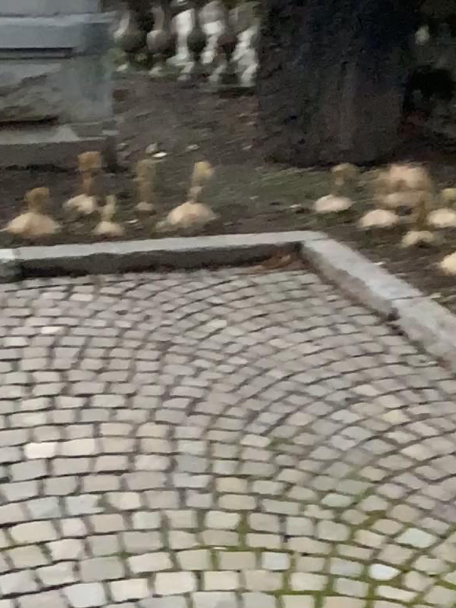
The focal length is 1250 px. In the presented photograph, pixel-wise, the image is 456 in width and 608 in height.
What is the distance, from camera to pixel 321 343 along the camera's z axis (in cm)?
435

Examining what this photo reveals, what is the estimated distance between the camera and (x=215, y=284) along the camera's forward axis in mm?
4954

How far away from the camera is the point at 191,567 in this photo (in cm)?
292

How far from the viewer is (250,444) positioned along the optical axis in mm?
3576

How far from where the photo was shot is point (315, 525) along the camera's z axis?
10.3 ft

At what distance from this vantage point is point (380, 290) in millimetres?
4731

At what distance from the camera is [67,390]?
3901 millimetres
